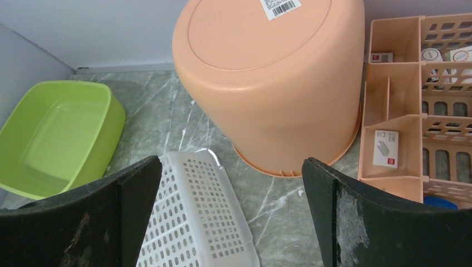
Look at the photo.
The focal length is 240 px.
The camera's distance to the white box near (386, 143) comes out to 342 millimeters.
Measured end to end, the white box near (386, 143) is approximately 51 millimeters.
